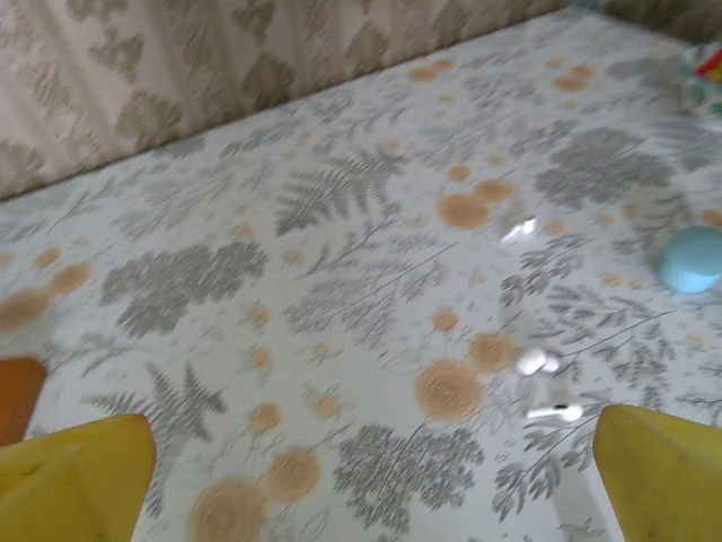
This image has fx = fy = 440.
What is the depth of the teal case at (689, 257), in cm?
34.0
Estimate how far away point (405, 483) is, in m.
0.245
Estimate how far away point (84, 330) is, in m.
0.322
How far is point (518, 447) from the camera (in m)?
0.256
